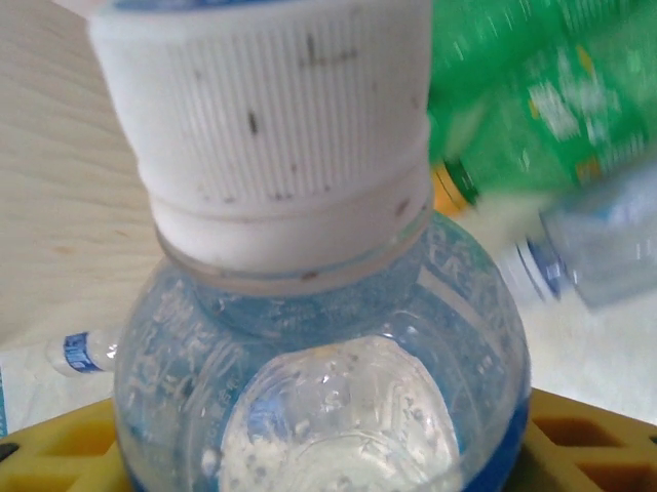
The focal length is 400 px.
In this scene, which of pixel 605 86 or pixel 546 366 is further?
pixel 546 366

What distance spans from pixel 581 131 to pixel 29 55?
255 millimetres

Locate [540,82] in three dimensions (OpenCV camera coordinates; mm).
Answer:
(93, -71, 172)

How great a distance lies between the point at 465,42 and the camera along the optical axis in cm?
19.3

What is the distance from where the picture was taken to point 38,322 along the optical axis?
0.23m

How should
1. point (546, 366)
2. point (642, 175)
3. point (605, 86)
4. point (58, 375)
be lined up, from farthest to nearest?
point (58, 375) → point (546, 366) → point (642, 175) → point (605, 86)

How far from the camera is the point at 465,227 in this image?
247 millimetres

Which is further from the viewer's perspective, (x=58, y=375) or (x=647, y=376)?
(x=58, y=375)

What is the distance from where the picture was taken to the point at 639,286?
0.658 feet

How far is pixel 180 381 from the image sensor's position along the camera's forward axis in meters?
0.07

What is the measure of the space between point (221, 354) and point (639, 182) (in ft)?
0.74

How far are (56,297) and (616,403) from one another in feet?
1.00

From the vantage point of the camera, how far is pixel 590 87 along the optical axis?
0.16 metres

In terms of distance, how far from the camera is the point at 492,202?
0.24 m

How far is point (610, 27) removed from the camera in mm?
164

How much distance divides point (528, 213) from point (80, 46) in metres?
0.27

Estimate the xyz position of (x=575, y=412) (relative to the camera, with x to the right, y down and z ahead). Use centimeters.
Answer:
(4.4, 2.9, 7.0)

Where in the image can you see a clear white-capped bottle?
(317,339)
